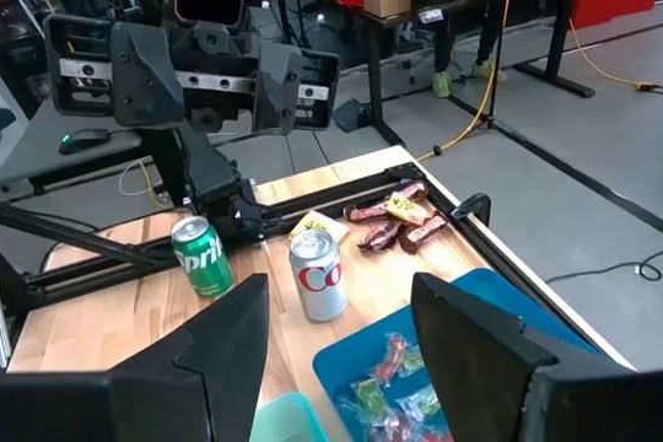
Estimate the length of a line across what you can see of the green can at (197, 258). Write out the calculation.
Physical size: about 6.3 cm
Opposite edges: (181, 267), (221, 247)
Size in the image = sqrt((221 - 181)^2 + (267 - 247)^2) = 45 px
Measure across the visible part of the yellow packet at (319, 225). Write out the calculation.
Physical size: about 9.3 cm
Opposite edges: (296, 224), (347, 228)
Size in the image = sqrt((347 - 296)^2 + (228 - 224)^2) = 51 px
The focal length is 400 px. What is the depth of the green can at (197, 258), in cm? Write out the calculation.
Depth = focal length * physical size / size in the image = 400 * 6.3 / 45 = 56.0 cm
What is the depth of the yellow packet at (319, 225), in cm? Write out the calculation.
Depth = focal length * physical size / size in the image = 400 * 9.3 / 51 = 72.9 cm
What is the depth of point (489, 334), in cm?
7.0
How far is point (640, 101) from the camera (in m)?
2.538
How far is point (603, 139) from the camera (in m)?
2.277
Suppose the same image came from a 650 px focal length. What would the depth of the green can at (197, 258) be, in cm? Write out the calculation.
Depth = focal length * physical size / size in the image = 650 * 6.3 / 45 = 91.0 cm
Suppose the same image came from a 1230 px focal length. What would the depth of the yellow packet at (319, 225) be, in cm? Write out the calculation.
Depth = focal length * physical size / size in the image = 1230 * 9.3 / 51 = 224.3 cm
